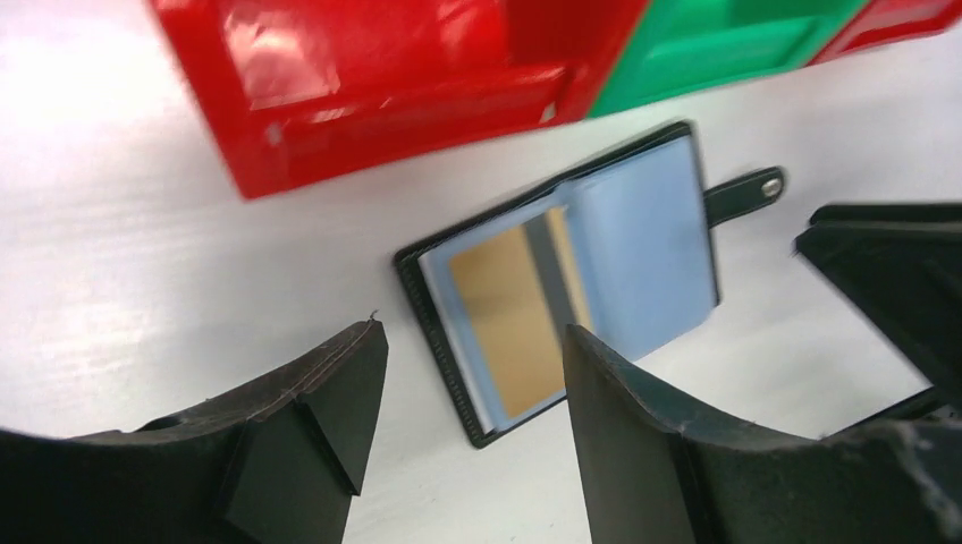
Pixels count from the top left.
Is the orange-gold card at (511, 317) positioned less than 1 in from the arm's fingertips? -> no
